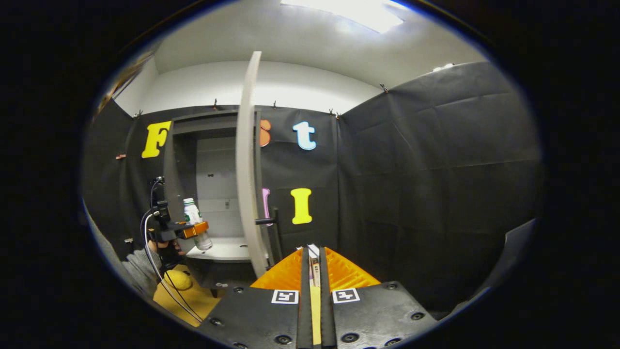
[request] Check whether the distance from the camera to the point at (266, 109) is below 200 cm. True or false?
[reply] True.
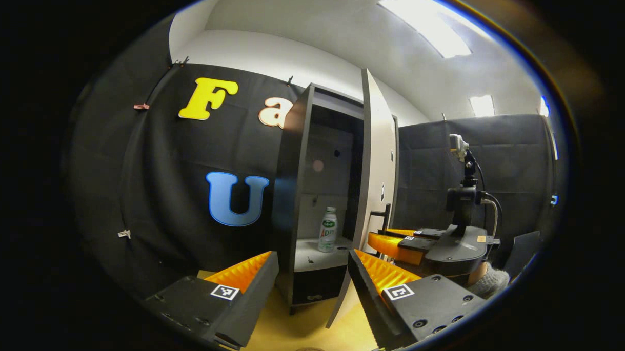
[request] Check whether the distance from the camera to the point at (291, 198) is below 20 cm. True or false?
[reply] False.
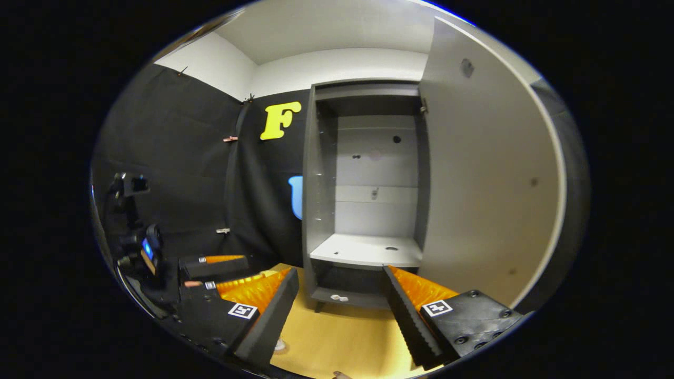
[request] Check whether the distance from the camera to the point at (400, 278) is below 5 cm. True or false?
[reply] False.
